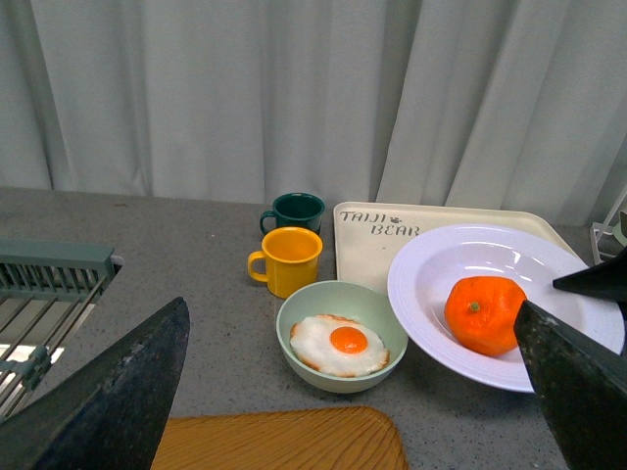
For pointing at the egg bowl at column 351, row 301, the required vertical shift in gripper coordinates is down.
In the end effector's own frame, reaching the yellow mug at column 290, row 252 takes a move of 4.0 cm to the left, 21.1 cm down and 37.3 cm forward.
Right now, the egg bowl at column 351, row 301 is 36.4 cm from the gripper tips.
